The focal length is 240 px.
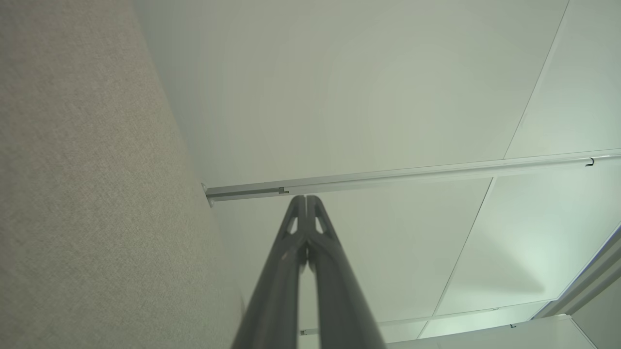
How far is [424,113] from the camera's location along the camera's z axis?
0.520 m

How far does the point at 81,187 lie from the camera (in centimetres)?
17.1

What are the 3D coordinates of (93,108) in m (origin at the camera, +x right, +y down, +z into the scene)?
(-0.174, -0.050, 0.187)

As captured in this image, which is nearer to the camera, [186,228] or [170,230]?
[170,230]

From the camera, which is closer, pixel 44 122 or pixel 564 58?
pixel 44 122

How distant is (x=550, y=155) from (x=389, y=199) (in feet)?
1.437

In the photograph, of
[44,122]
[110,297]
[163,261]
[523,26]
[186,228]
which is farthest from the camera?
[523,26]

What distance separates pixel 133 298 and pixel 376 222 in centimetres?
61.2

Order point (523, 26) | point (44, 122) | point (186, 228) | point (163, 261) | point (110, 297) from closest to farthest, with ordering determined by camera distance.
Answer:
point (44, 122), point (110, 297), point (163, 261), point (186, 228), point (523, 26)

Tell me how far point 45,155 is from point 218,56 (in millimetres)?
388

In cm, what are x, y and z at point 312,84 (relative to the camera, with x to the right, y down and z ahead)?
(0.8, -17.3, 48.2)

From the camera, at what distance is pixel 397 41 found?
44.5cm

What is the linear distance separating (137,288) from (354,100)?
46.1 centimetres

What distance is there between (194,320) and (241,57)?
1.486ft

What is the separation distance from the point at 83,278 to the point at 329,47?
467 millimetres

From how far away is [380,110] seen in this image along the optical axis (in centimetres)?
51.4

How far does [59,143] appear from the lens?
157 mm

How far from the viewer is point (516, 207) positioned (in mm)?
701

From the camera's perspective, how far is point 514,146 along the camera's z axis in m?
0.580

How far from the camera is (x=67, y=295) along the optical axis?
153 mm

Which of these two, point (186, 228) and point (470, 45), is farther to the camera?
point (470, 45)

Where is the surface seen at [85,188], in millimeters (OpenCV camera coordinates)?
(-168, 14, 175)

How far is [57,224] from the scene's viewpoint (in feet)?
0.496
